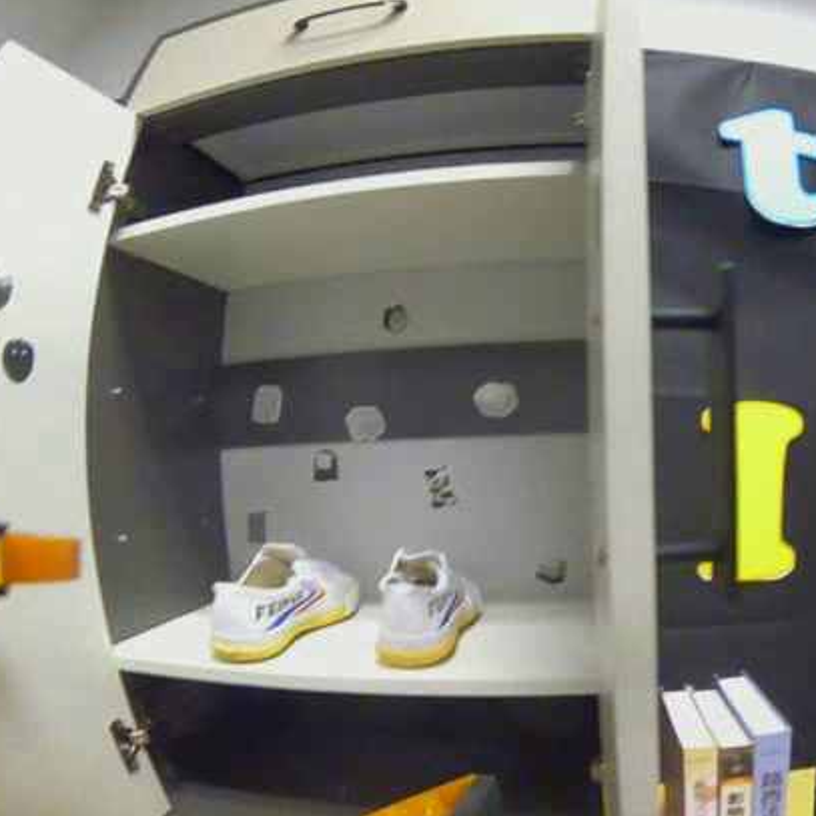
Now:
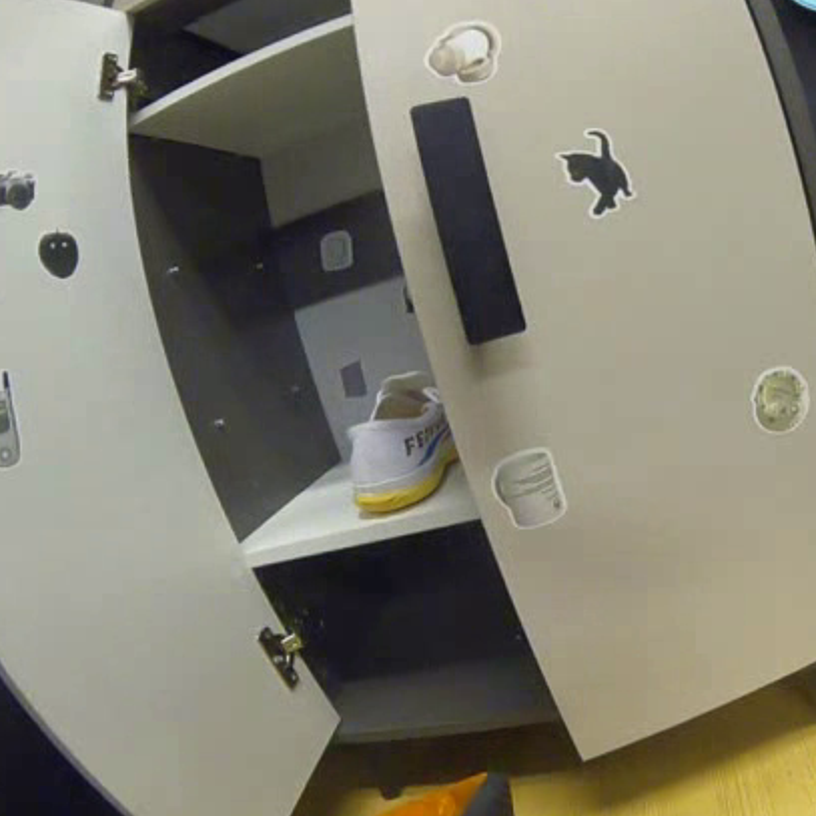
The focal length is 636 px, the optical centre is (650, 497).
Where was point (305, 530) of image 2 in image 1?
[168, 654]
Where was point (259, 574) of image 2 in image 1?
[124, 676]
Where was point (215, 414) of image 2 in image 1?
[123, 530]
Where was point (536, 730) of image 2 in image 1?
out of view
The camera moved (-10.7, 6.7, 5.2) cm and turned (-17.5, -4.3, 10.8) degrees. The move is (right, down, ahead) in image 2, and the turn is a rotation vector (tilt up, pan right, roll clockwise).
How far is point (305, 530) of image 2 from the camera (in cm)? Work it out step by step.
Same point in image 1: (168, 654)
Lens distortion: too large to triangulate
Estimated depth ≈ 47.5 cm
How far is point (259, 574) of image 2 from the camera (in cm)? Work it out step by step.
Same point in image 1: (124, 676)
Lens distortion: too large to triangulate
Estimated depth ≈ 47.4 cm
